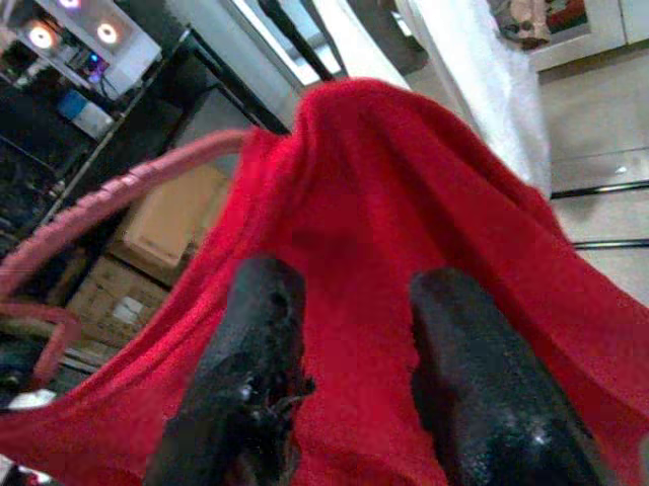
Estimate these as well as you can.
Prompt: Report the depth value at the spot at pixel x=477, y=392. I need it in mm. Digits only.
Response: 60

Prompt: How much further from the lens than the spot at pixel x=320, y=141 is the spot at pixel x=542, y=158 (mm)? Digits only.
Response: 594

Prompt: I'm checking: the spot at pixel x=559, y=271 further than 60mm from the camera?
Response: Yep.

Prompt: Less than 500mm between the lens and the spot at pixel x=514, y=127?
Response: Nope.

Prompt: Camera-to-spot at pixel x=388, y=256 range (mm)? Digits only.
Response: 136

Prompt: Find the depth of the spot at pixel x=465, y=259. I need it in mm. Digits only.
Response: 135

